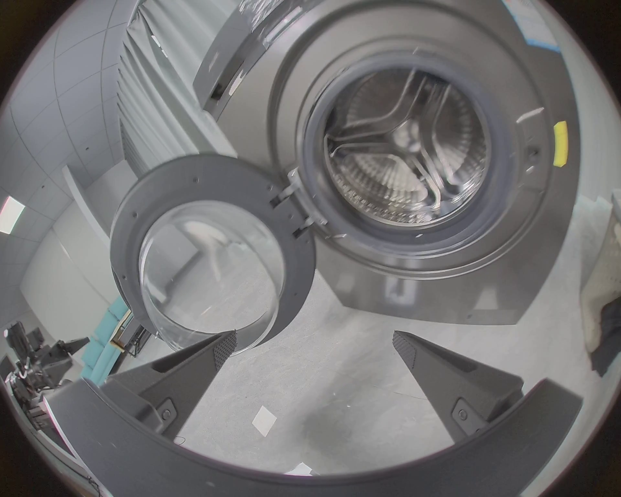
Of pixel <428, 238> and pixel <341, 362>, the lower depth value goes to pixel <428, 238>.
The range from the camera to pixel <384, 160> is 461 millimeters.
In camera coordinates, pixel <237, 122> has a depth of 267 millimeters.
